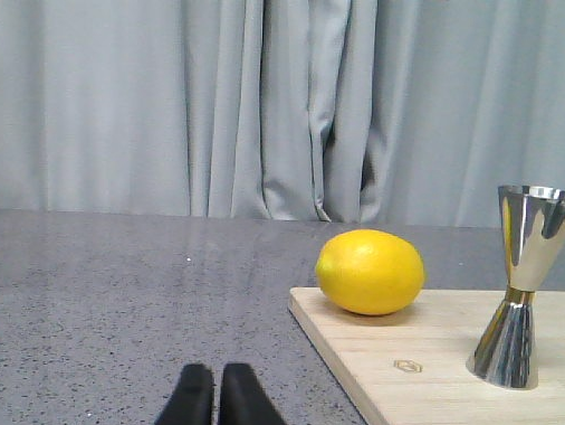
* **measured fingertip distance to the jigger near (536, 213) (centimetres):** 26.4
